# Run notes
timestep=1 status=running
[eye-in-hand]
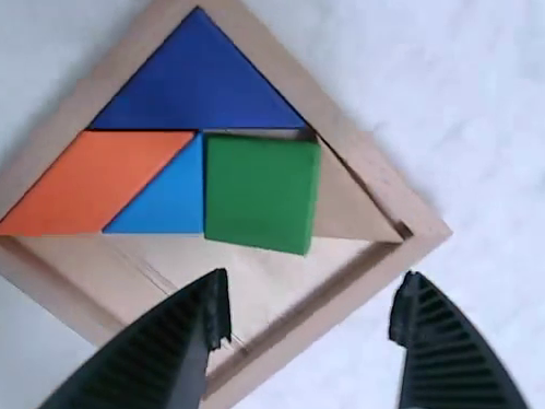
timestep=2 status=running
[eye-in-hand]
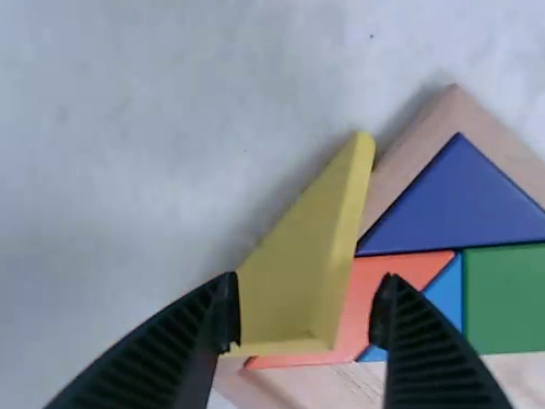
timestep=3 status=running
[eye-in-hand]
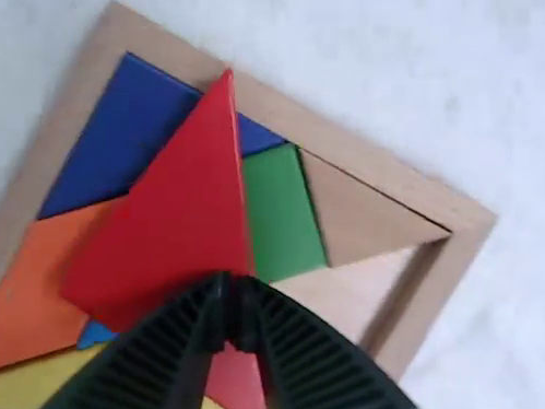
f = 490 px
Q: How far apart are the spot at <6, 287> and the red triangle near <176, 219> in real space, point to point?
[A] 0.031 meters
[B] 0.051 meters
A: B
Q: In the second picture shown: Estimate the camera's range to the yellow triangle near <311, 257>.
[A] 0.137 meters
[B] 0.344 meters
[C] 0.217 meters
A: A
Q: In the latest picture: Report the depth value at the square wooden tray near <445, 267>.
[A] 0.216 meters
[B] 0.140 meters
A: B
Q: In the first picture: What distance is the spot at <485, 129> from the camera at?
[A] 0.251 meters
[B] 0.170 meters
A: B
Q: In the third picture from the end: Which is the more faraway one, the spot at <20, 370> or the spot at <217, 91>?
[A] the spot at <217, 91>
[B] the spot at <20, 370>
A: B
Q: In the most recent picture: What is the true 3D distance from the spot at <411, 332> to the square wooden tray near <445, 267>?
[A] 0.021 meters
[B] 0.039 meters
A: A
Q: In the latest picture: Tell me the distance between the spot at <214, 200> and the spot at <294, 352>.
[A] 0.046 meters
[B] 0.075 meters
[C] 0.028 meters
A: A
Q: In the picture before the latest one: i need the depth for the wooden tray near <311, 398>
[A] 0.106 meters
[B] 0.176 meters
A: B
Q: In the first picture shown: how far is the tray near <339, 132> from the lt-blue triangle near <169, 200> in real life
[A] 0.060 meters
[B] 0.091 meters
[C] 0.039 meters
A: A
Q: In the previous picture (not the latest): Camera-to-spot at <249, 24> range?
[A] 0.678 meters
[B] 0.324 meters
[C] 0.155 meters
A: C
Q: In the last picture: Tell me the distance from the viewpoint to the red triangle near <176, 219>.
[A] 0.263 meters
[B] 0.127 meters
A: B
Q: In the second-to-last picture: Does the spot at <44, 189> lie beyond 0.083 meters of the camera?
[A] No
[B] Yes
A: B
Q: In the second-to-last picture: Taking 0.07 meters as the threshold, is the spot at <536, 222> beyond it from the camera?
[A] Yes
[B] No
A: A
